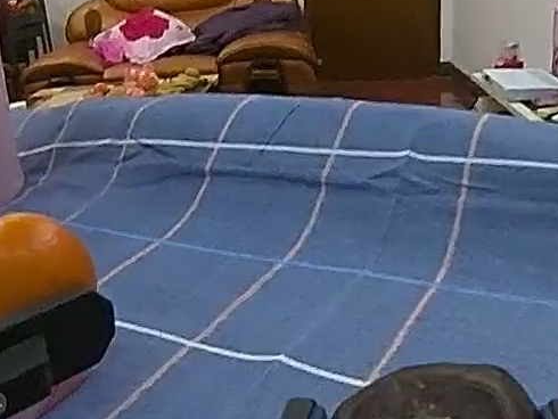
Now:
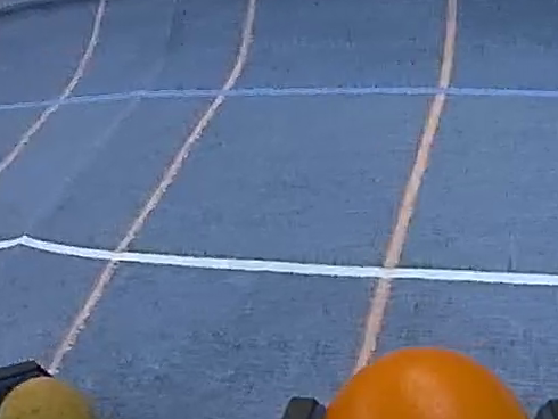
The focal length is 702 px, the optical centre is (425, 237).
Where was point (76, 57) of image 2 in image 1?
[296, 229]
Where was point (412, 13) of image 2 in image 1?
out of view
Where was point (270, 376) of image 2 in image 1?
out of view
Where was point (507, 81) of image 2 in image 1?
out of view
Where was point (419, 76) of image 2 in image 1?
out of view
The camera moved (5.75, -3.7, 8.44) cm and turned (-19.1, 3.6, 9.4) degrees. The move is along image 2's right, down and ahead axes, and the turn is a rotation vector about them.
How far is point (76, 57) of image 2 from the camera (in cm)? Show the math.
Same point in image 1: (296, 229)
Lens distortion: too large to triangulate
Depth ≈ 30.7 cm
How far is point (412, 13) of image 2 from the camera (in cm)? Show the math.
Same point in image 1: out of view, so can't triangulate
Depth ≈ 27.6 cm
